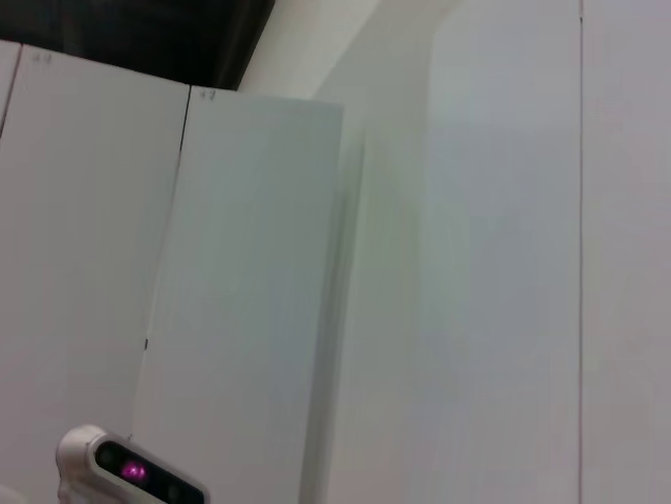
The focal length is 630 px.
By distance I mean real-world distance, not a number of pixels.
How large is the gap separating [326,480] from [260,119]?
0.817 meters

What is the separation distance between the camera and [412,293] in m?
1.029

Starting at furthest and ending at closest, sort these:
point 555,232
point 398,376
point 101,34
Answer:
point 101,34, point 398,376, point 555,232

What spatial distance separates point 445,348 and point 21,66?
1147mm

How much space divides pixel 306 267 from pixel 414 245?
398 mm

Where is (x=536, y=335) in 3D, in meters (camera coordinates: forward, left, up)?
(0.719, -0.218, -0.091)

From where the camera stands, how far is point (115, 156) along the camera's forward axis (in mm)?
1429

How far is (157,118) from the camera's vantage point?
1473 mm

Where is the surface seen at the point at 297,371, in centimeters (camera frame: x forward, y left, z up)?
(133.5, 9.6, -24.5)

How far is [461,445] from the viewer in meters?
0.823

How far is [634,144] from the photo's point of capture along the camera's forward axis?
628 mm

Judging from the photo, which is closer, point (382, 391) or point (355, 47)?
point (382, 391)

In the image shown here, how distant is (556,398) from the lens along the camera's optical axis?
2.214ft

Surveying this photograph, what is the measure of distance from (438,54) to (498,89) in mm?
241

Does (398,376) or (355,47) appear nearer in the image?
(398,376)

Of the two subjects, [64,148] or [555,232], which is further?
[64,148]

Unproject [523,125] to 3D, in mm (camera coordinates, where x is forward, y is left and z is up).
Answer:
(810, -229, 163)

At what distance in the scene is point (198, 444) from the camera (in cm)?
130.3

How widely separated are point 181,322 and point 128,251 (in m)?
0.197

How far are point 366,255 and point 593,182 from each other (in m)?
0.629

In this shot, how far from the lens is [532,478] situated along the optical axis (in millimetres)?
691

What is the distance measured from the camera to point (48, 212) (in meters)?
1.370

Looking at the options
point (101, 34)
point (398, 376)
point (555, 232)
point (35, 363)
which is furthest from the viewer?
point (101, 34)
